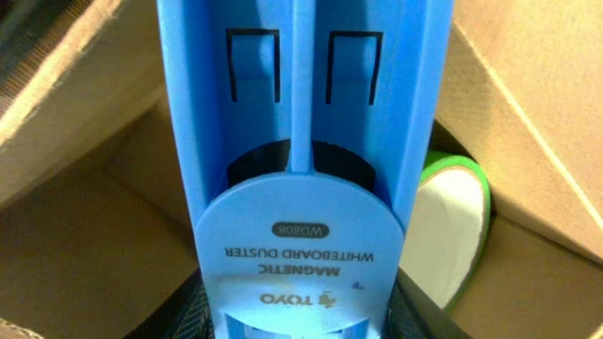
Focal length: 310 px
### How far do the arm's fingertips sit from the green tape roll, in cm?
About 9.7 cm.

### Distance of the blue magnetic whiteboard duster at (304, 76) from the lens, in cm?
About 5.3 cm.

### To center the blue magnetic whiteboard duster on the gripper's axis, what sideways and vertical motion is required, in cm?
Right 0.1 cm, up 6.3 cm.

